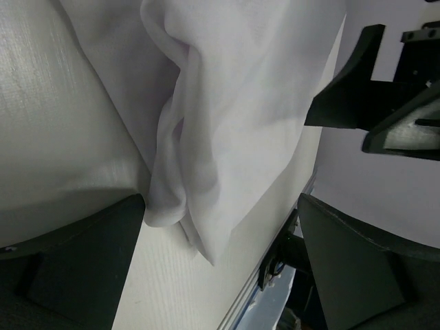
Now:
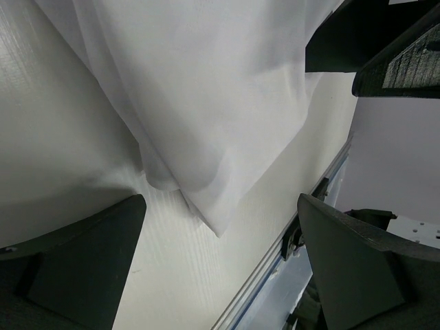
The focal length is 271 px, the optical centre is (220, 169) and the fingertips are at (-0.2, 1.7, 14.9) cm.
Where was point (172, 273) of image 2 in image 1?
[166, 305]
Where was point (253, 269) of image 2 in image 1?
[232, 302]
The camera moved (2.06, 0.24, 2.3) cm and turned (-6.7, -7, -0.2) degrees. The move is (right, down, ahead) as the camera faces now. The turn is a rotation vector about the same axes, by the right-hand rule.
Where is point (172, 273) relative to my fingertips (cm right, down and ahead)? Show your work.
Match in image 1: (166, 305)
Lens distortion: small
Corrected for the turn = (166, 305) rotated by (6.7, 7, 0.2) degrees = (201, 265)
Disparity in x = 201 - 172 = 29 px
Pixels from centre = 201 - 220 = -19 px
Depth = (focal length * move right - pixels from centre * move ahead) / disparity = (271 * 2.06 - (-19) * 2.3) / 29 = (558.26 - (-43.7)) / 29 = 601.96 / 29 = 20.8 cm
Right of the camera: about -3.8 cm
Down from the camera: about 8.1 cm
Offset = (right, down, depth) - fingertips = (-3.8, 8.1, 20.8) - (-0.2, 1.7, 14.9) = (-3.6, 6.4, 5.9) cm
Would closing now pinch that exact spot? no
